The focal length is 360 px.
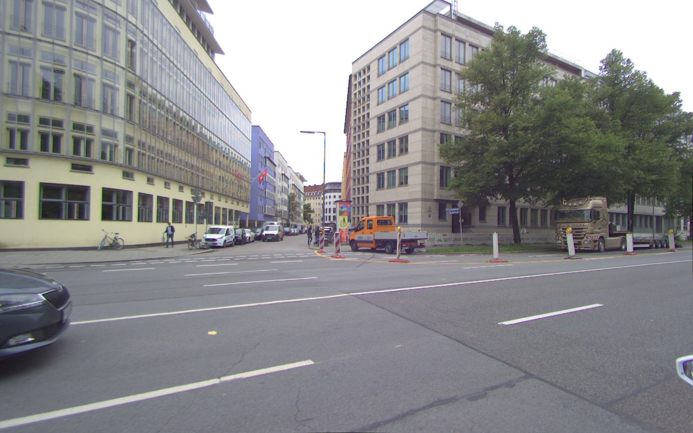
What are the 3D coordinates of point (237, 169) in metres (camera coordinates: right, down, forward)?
(-14.87, -6.43, 47.46)

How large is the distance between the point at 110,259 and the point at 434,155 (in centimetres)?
2694

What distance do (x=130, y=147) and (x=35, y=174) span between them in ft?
17.9

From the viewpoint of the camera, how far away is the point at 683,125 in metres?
35.3

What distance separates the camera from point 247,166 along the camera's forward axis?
52914 mm

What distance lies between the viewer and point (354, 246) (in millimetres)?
25007

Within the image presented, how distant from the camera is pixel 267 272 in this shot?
1037 centimetres

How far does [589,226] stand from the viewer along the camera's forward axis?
79.9ft

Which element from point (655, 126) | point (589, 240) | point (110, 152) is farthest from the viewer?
point (655, 126)

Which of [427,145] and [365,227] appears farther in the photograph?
[427,145]

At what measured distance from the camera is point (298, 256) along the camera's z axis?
1639 centimetres

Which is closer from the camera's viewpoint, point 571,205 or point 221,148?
point 571,205

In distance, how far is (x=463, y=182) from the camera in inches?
1043

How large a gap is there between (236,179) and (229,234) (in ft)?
61.5

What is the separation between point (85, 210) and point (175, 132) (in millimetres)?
11107

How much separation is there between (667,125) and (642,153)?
8787 mm

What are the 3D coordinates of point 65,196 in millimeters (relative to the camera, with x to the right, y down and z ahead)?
(-15863, -1205, 19883)

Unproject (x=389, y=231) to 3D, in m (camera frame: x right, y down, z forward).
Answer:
(2.50, 0.72, 21.77)

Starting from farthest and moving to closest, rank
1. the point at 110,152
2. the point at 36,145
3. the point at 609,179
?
the point at 609,179 > the point at 110,152 > the point at 36,145

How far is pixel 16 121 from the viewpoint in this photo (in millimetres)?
18566

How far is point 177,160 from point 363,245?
17190 millimetres

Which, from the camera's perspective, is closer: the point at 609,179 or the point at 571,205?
the point at 571,205

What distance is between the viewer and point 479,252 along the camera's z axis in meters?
20.7
